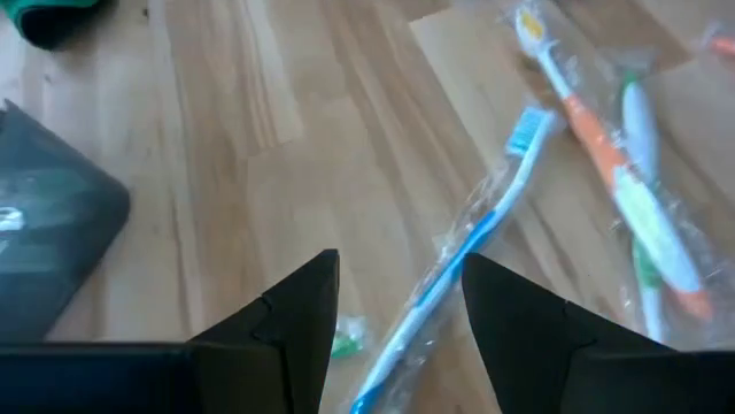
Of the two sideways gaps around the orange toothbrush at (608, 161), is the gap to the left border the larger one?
yes
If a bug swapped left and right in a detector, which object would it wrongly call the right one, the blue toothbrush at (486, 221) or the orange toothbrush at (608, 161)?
the blue toothbrush
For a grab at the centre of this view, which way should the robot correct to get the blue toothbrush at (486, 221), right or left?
right
